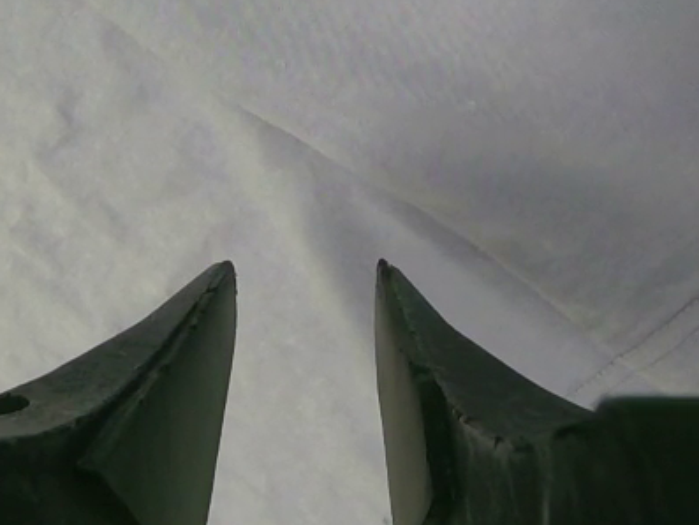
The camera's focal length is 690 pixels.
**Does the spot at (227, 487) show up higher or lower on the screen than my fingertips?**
lower

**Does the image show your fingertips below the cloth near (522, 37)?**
yes

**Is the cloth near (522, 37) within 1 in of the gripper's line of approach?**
no

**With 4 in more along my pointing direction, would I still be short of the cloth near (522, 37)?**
no

